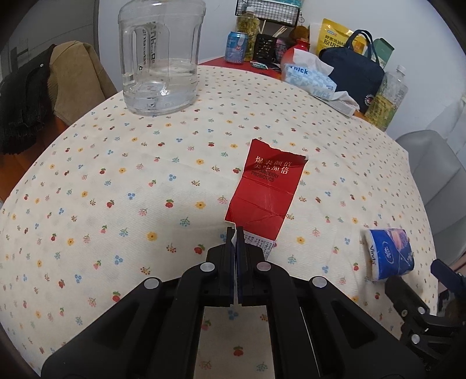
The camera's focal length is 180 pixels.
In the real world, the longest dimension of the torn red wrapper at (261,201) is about 2.6 in.
